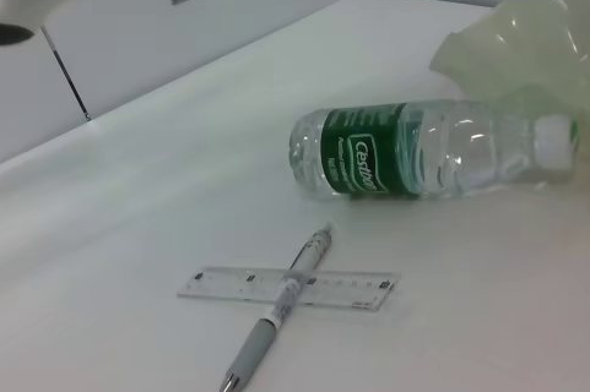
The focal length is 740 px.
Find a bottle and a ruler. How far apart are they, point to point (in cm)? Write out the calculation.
Bottle: pixel (443, 147), depth ≈ 43.3 cm
Ruler: pixel (352, 290), depth ≈ 40.6 cm
Gap across the image ≈ 9.6 cm
Depth gap = 43.3 - 40.6 = 2.7 cm
Straight-line distance = sqrt(gap across the image^2 + depth gap^2) = sqrt(9.6^2 + 2.7^2) = 10.0 cm
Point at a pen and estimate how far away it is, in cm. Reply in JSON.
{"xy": [265, 328], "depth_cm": 39.8}
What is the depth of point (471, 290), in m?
0.382
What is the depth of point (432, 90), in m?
0.617
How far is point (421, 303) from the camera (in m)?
0.386
